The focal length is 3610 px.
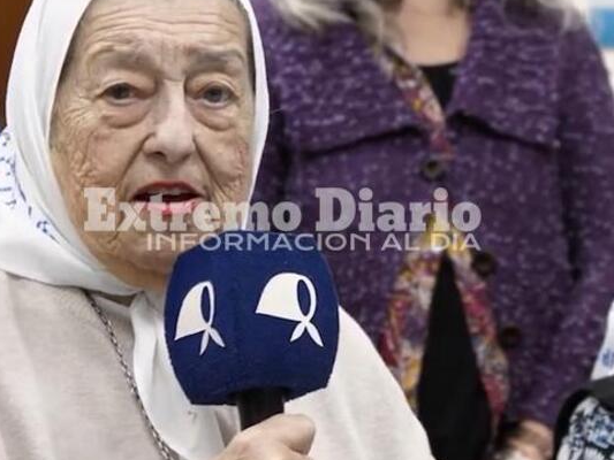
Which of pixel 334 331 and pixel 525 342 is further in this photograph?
pixel 525 342

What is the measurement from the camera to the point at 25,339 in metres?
3.50

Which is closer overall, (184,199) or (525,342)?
(184,199)

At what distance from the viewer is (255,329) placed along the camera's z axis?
306cm

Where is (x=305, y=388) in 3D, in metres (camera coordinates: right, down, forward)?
(0.00, 0.14, 3.12)

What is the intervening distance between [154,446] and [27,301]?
196 millimetres

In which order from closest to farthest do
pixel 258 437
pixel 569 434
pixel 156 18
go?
pixel 258 437 < pixel 156 18 < pixel 569 434

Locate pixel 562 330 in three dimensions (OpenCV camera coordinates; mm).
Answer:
(379, 149, 5347)

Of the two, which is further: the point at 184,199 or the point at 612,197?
the point at 612,197

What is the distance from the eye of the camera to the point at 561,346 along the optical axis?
533 cm

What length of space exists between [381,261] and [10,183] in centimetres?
157

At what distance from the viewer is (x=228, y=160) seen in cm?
362

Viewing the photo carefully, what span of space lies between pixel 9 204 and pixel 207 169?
0.70ft

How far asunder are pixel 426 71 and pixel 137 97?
72.8 inches

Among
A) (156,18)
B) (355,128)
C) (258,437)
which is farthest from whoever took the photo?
(355,128)

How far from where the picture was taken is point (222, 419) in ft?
12.0

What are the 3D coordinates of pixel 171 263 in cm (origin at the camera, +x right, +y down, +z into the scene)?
(-13, 3, 355)

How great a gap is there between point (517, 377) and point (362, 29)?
1.86 feet

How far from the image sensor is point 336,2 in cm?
539

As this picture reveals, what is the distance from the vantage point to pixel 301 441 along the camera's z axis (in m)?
3.00

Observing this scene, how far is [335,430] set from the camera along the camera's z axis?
3759 millimetres

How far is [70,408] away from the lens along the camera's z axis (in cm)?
345

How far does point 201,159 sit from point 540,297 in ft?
6.09
